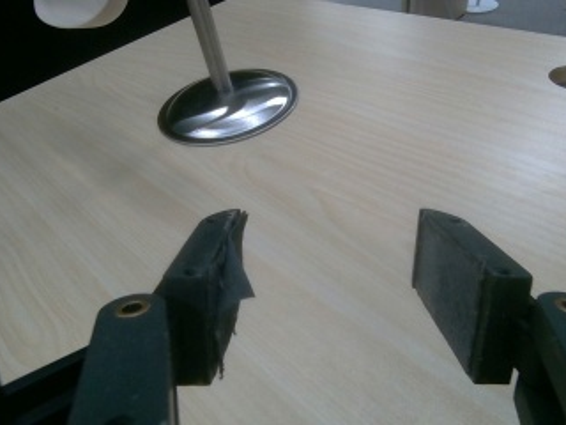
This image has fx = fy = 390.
1. Need the closer of point (73, 200) and point (107, 94) to the camera.
point (73, 200)
2. Estimate how far from the lens point (262, 199) is. [centimetres] Digits only.
29.0
3. Could you estimate how far point (487, 96) is from the camera? [centimetres] Digits only.
34.0
4. What is the true 3D distance from point (262, 199) to point (107, 94)? [centimetres] Digits only.
28.4
5. Tell me how far into the scene point (421, 128) sits, measured from the camera. [centimetres] Digits only.
32.1
6. Find the depth of point (407, 139). [centimetres] Digits only.
31.4
7. Tell me how far into the scene point (206, 142) sits, measured from the camera. [centimetres] Digits only.
35.0
